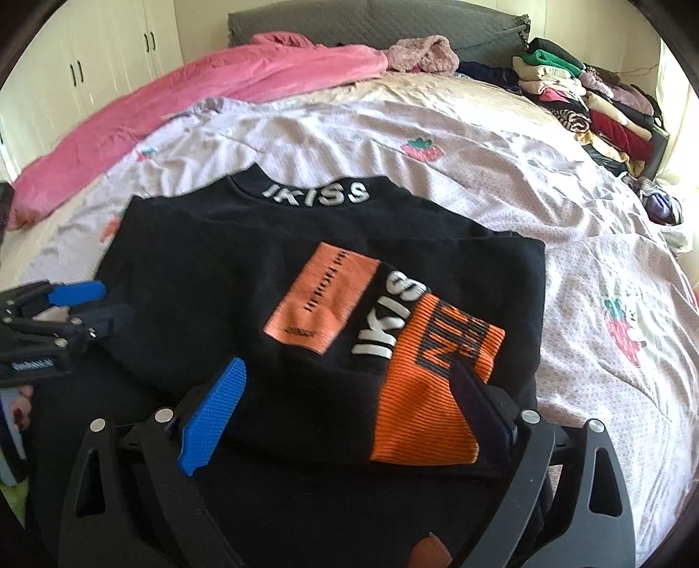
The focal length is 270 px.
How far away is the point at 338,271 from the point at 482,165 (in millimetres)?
231

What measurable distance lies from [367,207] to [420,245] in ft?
0.190

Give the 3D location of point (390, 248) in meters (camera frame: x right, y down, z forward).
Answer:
(0.029, -0.026, 0.177)

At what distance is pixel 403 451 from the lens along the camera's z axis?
9.5cm

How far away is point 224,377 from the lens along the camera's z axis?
9.1 cm

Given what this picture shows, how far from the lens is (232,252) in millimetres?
173

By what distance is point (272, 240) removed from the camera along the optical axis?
177 mm

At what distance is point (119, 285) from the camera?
15.2 centimetres

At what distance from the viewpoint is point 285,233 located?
7.32 inches

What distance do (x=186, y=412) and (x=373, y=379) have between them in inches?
2.95

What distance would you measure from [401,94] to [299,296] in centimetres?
72.4

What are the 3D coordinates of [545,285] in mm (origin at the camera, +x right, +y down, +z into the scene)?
(134, -1, 145)

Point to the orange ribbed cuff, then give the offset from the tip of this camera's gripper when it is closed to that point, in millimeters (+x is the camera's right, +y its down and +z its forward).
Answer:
[430,393], offset (36, 11, -19)

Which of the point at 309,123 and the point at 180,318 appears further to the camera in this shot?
the point at 309,123

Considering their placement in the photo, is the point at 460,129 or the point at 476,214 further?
the point at 460,129

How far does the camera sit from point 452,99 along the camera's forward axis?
0.589 m

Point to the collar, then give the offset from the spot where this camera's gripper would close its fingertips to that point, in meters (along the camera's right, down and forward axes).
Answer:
(318, 194), offset (-0.025, -0.114, 0.087)

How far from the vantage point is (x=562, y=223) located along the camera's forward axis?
0.676 feet

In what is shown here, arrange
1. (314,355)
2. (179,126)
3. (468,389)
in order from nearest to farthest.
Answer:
(468,389), (314,355), (179,126)
